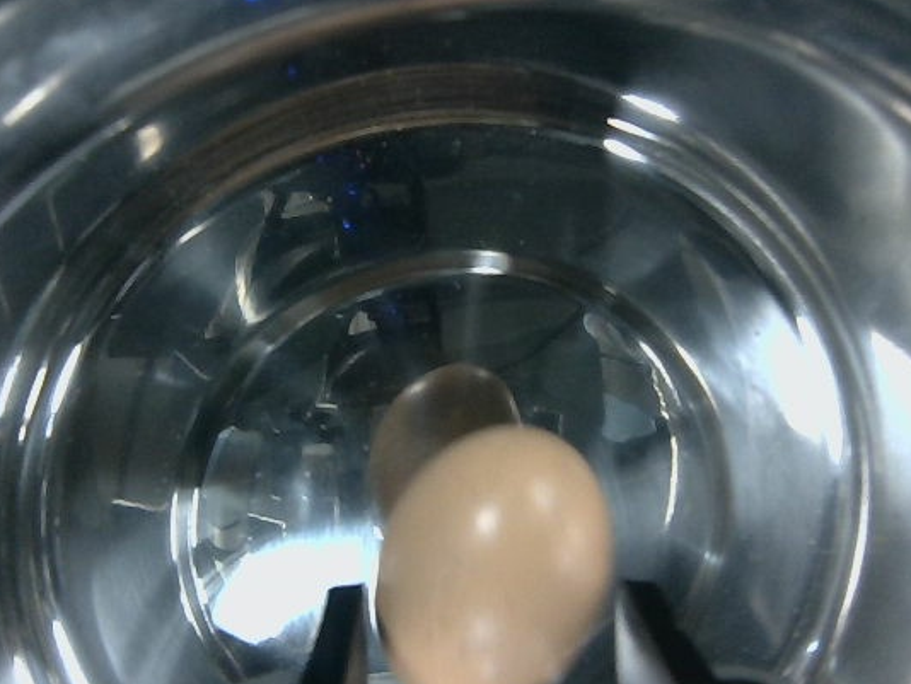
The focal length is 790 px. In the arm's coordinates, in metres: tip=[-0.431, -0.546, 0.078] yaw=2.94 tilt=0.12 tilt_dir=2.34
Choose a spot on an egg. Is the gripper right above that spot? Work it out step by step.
Egg: pixel (495, 567)
Spot straight below the gripper: (490, 632)
Offset right in the picture ≈ -0.003 m
Offset up in the picture ≈ 0.025 m
Picture right, in the arm's axes = (cos(yaw), sin(yaw)) = (cos(2.94), sin(2.94)) = (-0.980, 0.200)
Picture up, in the arm's axes = (-sin(yaw), cos(yaw)) = (-0.200, -0.980)
Move = offset right × picture right + offset up × picture up = -0.003 × (-0.980, 0.200) + 0.025 × (-0.200, -0.980) = (-0.002, -0.025) m
Goal = tip + move = (-0.431, -0.546) + (-0.002, -0.025) = (-0.433, -0.571) m
Length of the move = √((-0.002)² + (-0.025)²) = 0.025 m
Lined up (within 0.02 m)? 0.025 ≥ 0.02, so no
